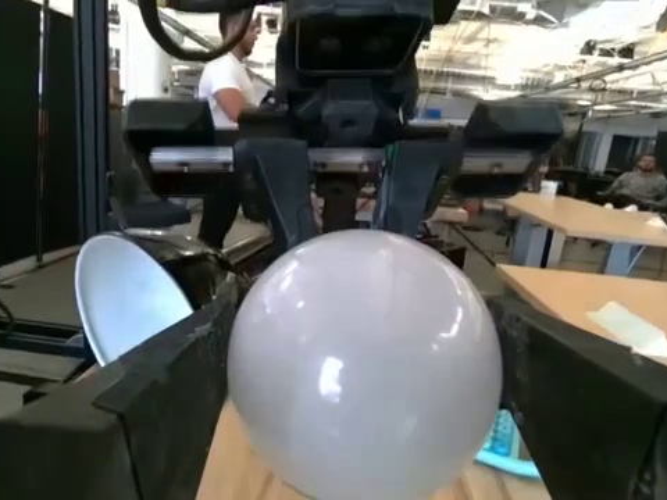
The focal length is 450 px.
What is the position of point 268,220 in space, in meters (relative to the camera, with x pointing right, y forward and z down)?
(-0.027, 0.184, -0.012)

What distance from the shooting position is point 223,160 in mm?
195

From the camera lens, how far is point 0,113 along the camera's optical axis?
2541 millimetres

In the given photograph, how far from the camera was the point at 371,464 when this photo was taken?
0.270 ft

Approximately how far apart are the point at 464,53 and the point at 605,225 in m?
3.186

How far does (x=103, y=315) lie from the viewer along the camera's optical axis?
299 mm

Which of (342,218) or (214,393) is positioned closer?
(214,393)

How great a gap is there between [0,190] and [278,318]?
3262 millimetres

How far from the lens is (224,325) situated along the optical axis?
9.9 cm

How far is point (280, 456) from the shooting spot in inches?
3.43

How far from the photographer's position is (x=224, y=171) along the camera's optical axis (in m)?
0.202

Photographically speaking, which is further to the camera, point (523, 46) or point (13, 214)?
point (523, 46)

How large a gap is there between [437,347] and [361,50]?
135 millimetres

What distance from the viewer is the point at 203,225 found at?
2.547m

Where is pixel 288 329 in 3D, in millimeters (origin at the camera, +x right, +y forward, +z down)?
(-9, 87, 16)

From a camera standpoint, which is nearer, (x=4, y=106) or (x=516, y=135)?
(x=516, y=135)

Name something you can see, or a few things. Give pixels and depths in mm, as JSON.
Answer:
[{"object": "globe", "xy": [359, 364], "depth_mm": 83}]
